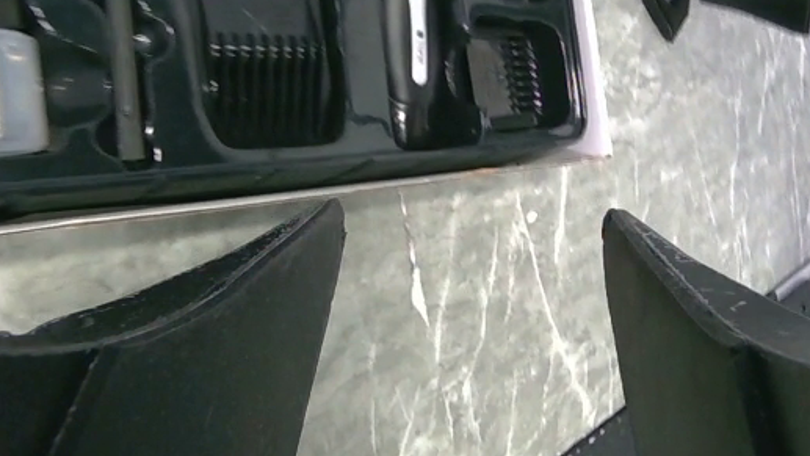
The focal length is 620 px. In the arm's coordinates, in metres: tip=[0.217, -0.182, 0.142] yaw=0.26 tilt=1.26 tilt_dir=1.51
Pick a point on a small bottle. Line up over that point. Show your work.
Small bottle: at (22, 119)
Where the gripper would land: (252, 246)
Offset right in the picture ~ -0.084 m
Offset up in the picture ~ 0.023 m
Picture right, in the arm's axes = (cos(yaw), sin(yaw)) = (cos(0.26), sin(0.26)) = (0.966, 0.257)
Picture up, in the arm's axes = (-sin(yaw), cos(yaw)) = (-0.257, 0.966)
Move = offset right * picture right + offset up * picture up = -0.084 * (0.966, 0.257) + 0.023 * (-0.257, 0.966) = (-0.087, 0.001) m
Target = tip + move = (0.217, -0.182) + (-0.087, 0.001) = (0.130, -0.181) m
Length of the move = sqrt((-0.087)**2 + 0.001**2) = 0.087 m
Already lined up (within 0.02 m)? 0.087 >= 0.02, so no
